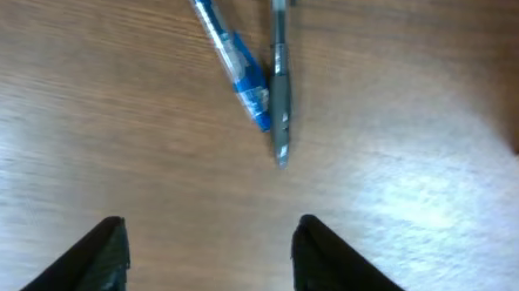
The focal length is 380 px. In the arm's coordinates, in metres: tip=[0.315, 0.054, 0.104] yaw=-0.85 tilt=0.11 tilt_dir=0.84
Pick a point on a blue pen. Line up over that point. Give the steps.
Blue pen: pixel (243, 69)
Spot straight below the gripper: (216, 91)
Error right in the image: about 0.014 m
Error up in the image: about 0.013 m
Image right, in the arm's axes = (cos(yaw), sin(yaw)) = (cos(-0.85), sin(-0.85)) = (0.660, -0.751)
Image up, in the arm's axes = (-sin(yaw), cos(yaw)) = (0.751, 0.660)
Move = error right * image right + error up * image up = 0.014 * (0.660, -0.751) + 0.013 * (0.751, 0.660) = (0.019, -0.002) m
Target = tip + move = (0.315, 0.054) + (0.019, -0.002) = (0.334, 0.052) m
Distance to move = sqrt(0.019^2 + (-0.002)^2) = 0.019 m
Lined up before moving (within 0.02 m)? 0.019 < 0.02, so yes
